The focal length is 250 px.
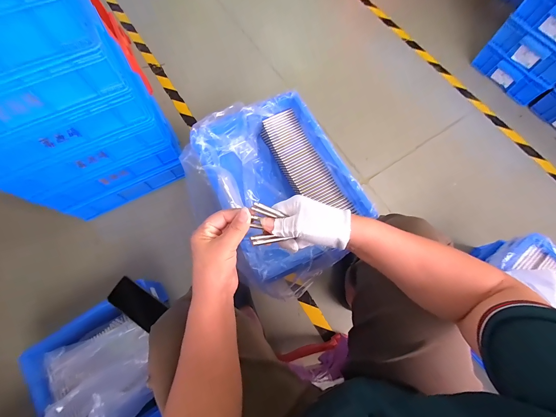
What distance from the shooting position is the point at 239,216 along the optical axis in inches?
12.95

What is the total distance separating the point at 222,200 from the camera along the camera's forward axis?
57.2 cm

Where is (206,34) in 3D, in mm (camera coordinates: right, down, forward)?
(-287, -695, 1008)

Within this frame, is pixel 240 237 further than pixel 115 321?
No

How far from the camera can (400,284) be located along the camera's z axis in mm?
347

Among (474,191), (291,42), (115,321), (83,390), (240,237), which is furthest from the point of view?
(291,42)

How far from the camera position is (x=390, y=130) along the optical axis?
1370mm

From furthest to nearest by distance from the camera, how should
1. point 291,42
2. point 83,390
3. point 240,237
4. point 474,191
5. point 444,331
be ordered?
point 291,42 > point 474,191 > point 83,390 > point 444,331 > point 240,237

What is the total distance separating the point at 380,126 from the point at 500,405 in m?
1.391

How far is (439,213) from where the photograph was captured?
98.0 cm

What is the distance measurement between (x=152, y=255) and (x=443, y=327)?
0.901 m

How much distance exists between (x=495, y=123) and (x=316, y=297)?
99.9cm

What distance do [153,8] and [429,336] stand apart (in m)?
1.335

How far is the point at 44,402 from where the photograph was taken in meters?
0.608

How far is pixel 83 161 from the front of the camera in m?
0.661

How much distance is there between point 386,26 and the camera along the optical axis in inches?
45.15

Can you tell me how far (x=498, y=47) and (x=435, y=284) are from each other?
1.164m

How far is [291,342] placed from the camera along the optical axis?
0.763 meters

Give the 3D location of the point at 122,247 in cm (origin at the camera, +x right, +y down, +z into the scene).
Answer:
(-54.3, 13.6, 88.0)

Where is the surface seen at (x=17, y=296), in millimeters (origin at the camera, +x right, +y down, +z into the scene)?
(-1048, 353, 1014)

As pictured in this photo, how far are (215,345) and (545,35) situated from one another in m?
1.348

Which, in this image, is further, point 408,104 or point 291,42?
point 291,42

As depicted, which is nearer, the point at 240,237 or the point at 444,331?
the point at 240,237
